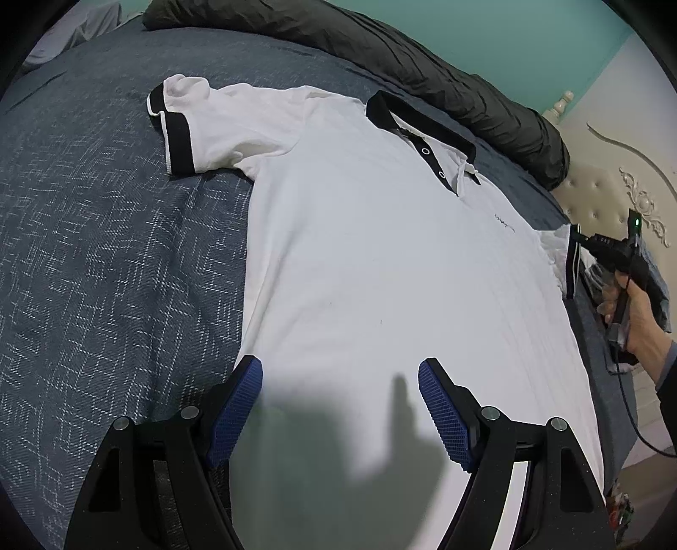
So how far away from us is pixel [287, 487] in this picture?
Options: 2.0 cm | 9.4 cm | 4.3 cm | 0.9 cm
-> 9.4 cm
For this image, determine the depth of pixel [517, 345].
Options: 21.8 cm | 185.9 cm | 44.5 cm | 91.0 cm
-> 21.8 cm
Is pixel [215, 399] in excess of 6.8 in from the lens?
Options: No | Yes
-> No
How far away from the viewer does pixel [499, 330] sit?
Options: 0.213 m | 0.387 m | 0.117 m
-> 0.213 m
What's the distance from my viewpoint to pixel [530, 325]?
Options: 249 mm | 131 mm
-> 249 mm
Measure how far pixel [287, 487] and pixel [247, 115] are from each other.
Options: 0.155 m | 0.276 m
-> 0.276 m
